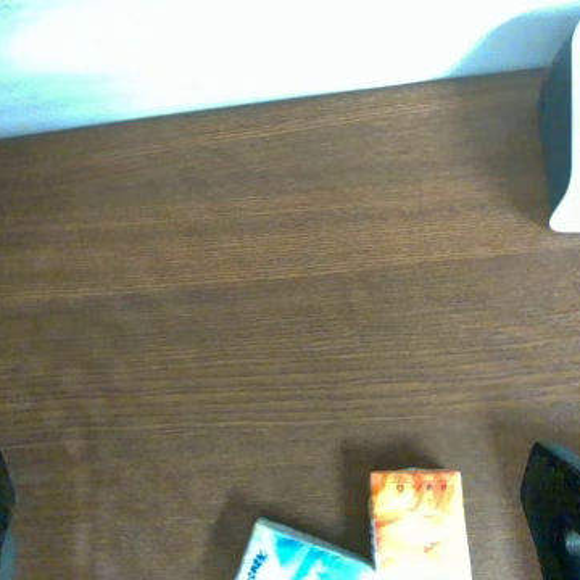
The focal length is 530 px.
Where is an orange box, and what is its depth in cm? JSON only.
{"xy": [421, 545], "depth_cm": 29.9}
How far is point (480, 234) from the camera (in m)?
0.376
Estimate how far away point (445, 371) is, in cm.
35.3
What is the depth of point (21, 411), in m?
0.378
